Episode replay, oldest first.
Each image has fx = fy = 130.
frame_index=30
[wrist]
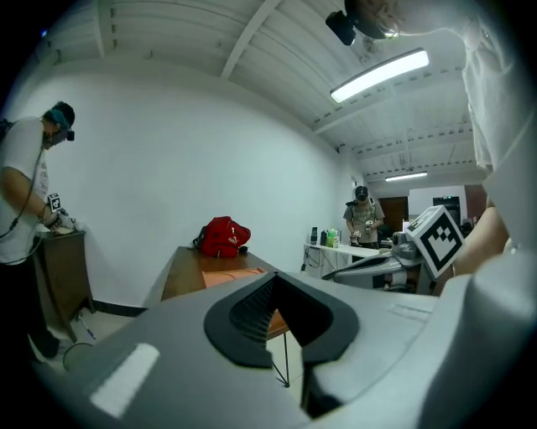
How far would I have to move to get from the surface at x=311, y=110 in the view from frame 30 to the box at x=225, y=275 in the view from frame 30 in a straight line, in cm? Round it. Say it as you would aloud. two hundred forty-three centimetres
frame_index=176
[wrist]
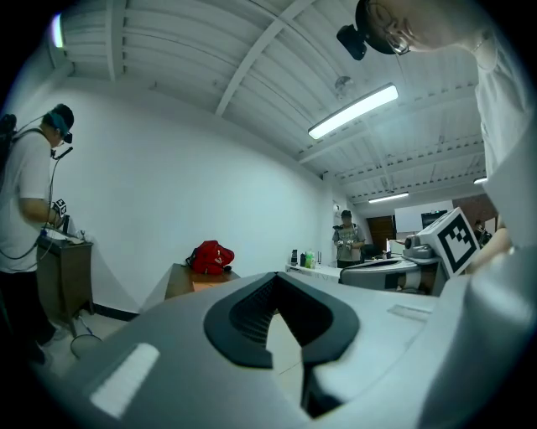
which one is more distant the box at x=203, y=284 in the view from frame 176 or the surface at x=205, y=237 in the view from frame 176 the surface at x=205, y=237 in the view from frame 176
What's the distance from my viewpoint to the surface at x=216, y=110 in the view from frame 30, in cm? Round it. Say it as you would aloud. one hundred six centimetres
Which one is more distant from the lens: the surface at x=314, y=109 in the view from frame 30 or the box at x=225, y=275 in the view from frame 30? the surface at x=314, y=109 in the view from frame 30
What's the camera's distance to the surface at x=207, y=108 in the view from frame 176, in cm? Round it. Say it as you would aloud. one hundred forty centimetres
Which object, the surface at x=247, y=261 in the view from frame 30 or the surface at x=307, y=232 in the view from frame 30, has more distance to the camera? the surface at x=307, y=232 in the view from frame 30
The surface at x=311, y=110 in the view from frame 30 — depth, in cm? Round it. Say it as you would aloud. one hundred sixty-eight centimetres
